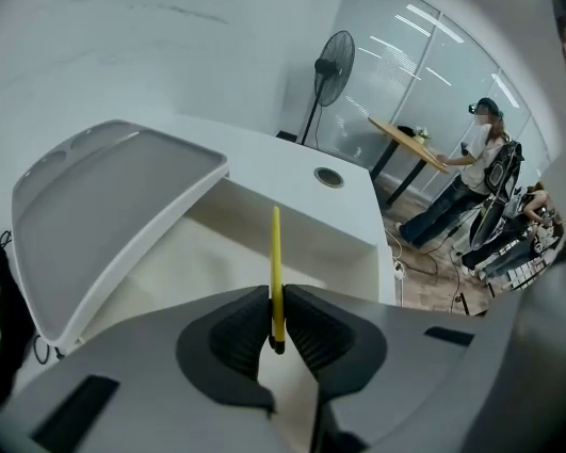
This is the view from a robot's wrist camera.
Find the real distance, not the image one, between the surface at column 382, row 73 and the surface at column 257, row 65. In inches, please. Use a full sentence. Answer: The 3D distance between the surface at column 382, row 73 and the surface at column 257, row 65 comes to 57 in.
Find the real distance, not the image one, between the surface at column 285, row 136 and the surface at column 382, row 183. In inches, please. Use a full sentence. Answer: The 3D distance between the surface at column 285, row 136 and the surface at column 382, row 183 comes to 53 in.
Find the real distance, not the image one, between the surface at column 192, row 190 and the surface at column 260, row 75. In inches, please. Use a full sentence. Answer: The 3D distance between the surface at column 192, row 190 and the surface at column 260, row 75 comes to 42 in.
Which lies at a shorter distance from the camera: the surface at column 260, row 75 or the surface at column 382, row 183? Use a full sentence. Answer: Between the surface at column 382, row 183 and the surface at column 260, row 75, the nearer to the camera turns out to be the surface at column 260, row 75.
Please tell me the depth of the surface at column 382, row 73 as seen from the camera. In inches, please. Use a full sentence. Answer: The surface at column 382, row 73 lies at roughly 43 in from the camera.
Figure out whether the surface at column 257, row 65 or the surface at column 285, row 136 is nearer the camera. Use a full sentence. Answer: Of the surface at column 285, row 136 and the surface at column 257, row 65, the shallower in depth is the surface at column 257, row 65.
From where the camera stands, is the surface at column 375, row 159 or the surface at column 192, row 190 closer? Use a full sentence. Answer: When the surface at column 375, row 159 and the surface at column 192, row 190 are compared by distance to the camera, the closer is the surface at column 192, row 190.
